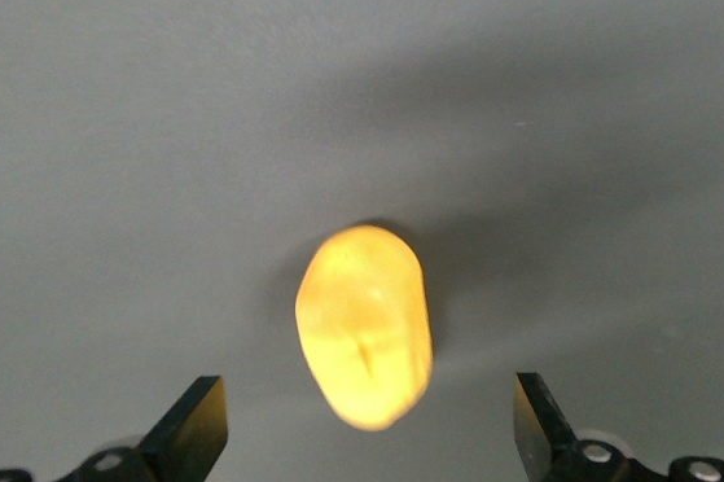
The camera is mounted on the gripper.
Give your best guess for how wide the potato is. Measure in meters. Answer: Close to 0.057 meters.
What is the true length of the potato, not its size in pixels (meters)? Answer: It measures roughly 0.090 meters.
